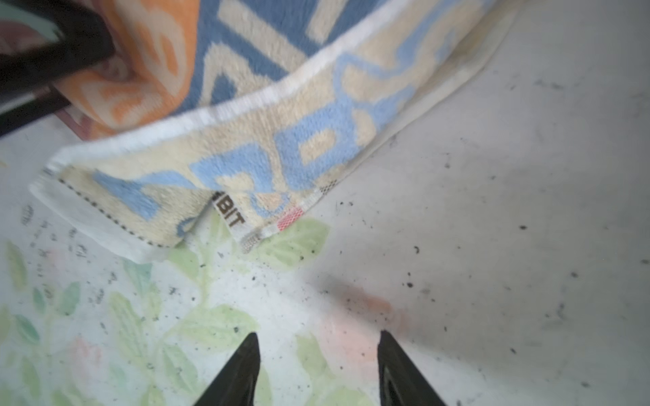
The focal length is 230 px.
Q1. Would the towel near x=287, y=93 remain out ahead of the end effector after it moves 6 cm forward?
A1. No

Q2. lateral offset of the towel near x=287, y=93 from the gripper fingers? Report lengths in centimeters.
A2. Left 1.1 cm

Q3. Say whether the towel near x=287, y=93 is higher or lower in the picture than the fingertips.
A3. Higher

